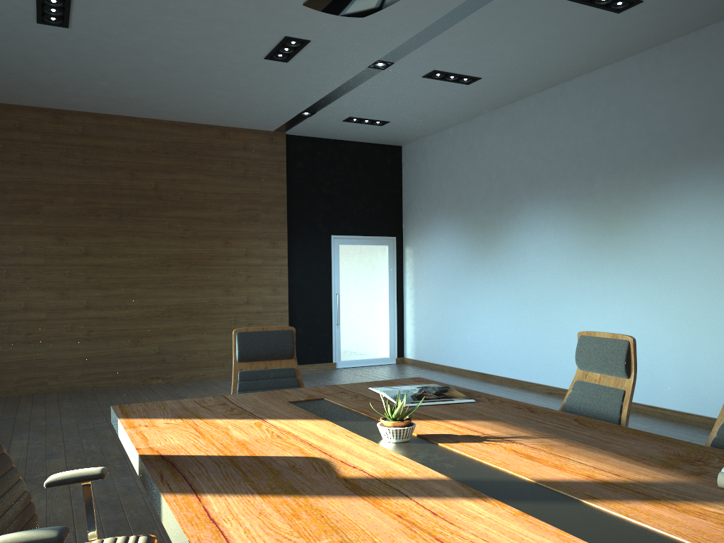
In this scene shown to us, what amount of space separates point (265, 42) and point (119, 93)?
8.36 feet

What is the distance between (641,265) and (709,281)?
76 cm

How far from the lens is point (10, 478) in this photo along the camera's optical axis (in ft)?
7.12

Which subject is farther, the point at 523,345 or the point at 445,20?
the point at 523,345

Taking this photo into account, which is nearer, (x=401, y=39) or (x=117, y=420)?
(x=117, y=420)

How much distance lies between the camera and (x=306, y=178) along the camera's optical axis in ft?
32.5

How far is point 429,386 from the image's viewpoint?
345cm

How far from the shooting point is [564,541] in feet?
4.63

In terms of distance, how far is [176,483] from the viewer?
1857 millimetres

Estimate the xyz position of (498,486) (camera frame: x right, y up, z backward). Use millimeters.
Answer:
(394, -537, -1813)

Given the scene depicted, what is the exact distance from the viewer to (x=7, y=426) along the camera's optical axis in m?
6.23

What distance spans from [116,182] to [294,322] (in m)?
3.29

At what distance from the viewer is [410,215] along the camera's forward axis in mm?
10491

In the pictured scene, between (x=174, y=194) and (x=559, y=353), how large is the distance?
5.63 m

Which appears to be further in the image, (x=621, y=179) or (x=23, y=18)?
(x=621, y=179)

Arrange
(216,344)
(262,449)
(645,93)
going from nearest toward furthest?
(262,449), (645,93), (216,344)

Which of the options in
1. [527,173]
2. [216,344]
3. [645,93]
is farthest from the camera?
[216,344]

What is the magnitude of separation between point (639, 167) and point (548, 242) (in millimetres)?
1485

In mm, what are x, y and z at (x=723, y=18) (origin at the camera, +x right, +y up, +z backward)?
(3240, 2524, -5611)

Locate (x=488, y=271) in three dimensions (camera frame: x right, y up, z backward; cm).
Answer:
(176, 41, -868)

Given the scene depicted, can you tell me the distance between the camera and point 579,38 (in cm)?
603

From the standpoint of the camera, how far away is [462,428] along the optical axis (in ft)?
8.27

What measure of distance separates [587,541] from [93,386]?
815 centimetres
